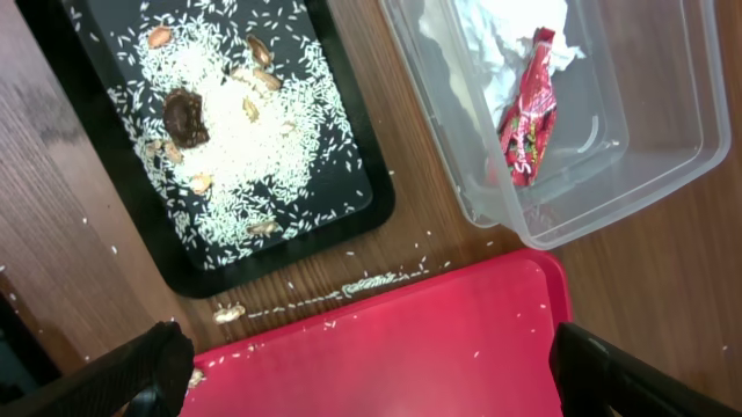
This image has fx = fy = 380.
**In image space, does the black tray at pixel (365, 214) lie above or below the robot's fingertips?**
In the photo, the black tray at pixel (365, 214) is above the robot's fingertips.

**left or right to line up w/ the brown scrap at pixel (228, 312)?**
It's left for the brown scrap at pixel (228, 312).

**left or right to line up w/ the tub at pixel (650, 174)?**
It's right for the tub at pixel (650, 174).

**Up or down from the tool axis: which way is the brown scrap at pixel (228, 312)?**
Move down.

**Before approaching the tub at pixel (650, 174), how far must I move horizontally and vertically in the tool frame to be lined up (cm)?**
It's 22.3 cm right and 3.3 cm down in the gripper's frame.

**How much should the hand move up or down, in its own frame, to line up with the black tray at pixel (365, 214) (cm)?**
Move the gripper 8.1 cm down.

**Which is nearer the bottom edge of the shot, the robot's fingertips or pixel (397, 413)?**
Pixel (397, 413) is closer to the bottom edge than the robot's fingertips.

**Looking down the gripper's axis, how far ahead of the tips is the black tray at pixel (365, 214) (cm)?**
That'd be 23.0 cm.

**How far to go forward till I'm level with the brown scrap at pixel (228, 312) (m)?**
About 0.186 m along the axis.

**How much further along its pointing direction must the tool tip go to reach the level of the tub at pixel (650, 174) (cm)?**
20.9 cm in the pointing direction.

